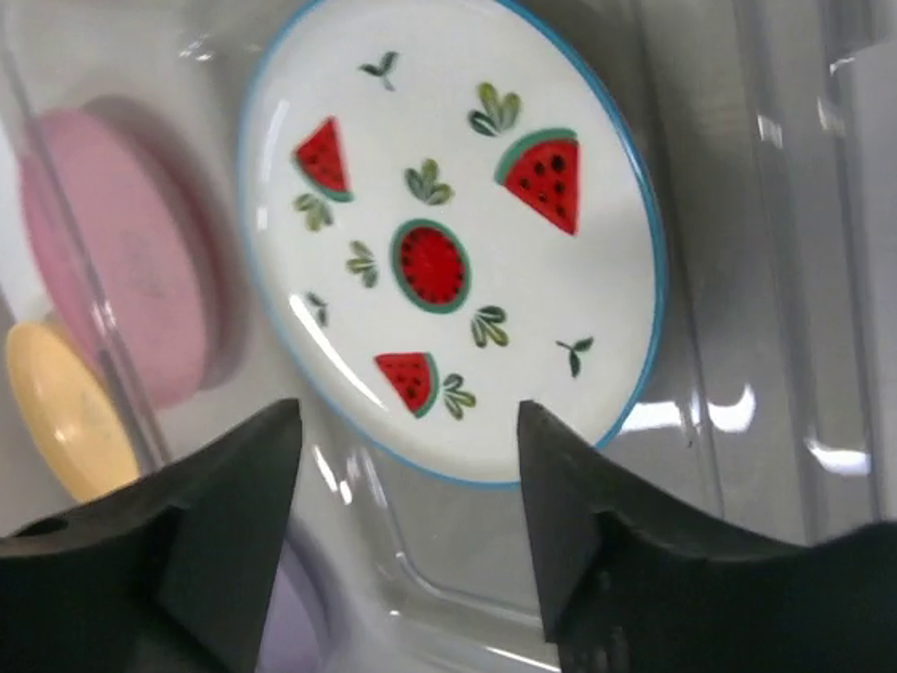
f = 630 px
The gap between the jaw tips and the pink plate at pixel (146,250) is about 325 mm.
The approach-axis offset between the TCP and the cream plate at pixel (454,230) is 96 mm.
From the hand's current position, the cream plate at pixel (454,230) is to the right.
